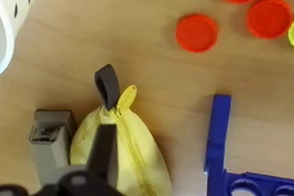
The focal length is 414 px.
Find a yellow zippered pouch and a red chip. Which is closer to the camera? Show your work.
Yellow zippered pouch: pixel (140, 157), depth ≈ 38.3 cm
Red chip: pixel (268, 17), depth ≈ 29.8 cm
Depths: 29.8 < 38.3
Answer: red chip
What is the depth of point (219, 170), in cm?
35.0
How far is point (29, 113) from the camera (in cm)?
42.1
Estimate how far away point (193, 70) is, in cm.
34.9
